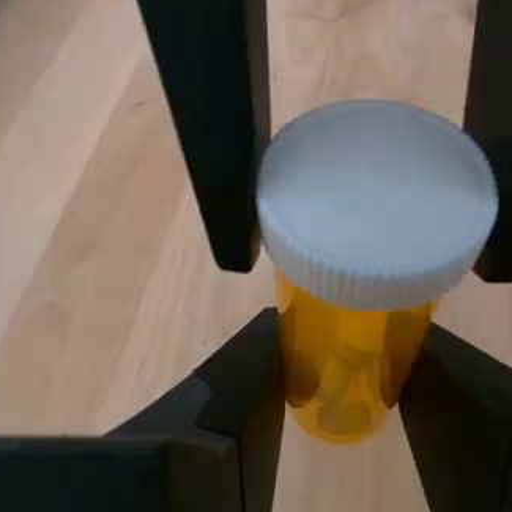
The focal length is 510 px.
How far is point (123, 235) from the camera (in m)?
0.207
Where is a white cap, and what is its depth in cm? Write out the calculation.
Pixel: (377, 197)
Opposite edges: (257, 205), (497, 205)
Span in the image = 497 - 257 = 240 px
Physical span: about 2.5 cm
Depth = focal length * physical span / span in the image = 510 * 2.5 / 240 = 5.3 cm
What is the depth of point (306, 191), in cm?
5.4
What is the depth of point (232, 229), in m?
0.064
